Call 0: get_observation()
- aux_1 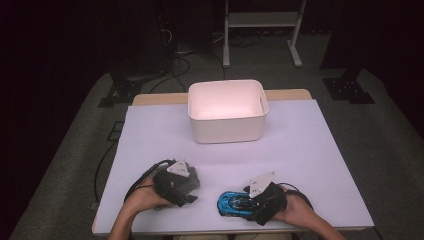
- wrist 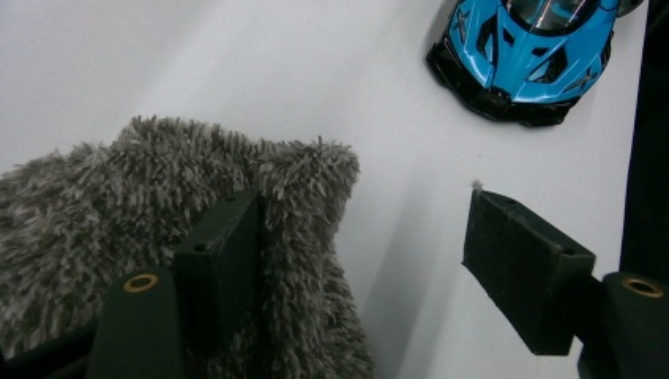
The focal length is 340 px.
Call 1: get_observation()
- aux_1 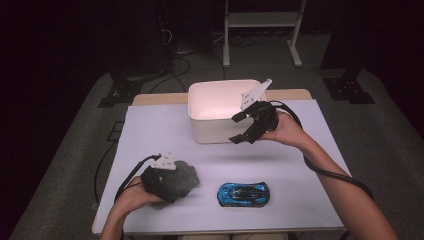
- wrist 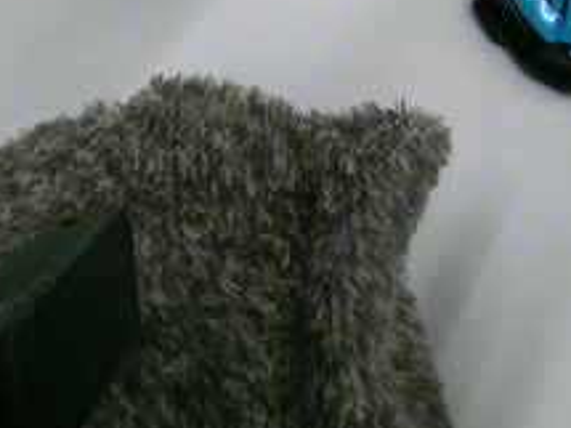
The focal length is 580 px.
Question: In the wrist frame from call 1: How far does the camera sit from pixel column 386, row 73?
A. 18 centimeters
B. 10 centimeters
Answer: A.

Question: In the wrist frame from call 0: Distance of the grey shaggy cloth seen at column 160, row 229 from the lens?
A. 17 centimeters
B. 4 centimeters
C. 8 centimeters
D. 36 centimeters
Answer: C.

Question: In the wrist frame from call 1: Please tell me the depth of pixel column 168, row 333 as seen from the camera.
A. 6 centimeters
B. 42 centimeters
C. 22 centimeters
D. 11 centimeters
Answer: D.

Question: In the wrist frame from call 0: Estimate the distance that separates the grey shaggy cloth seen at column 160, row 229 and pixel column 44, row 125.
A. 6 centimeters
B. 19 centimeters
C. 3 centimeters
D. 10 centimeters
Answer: D.

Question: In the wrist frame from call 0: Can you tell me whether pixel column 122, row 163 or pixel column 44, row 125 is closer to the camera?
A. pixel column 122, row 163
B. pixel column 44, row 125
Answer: A.

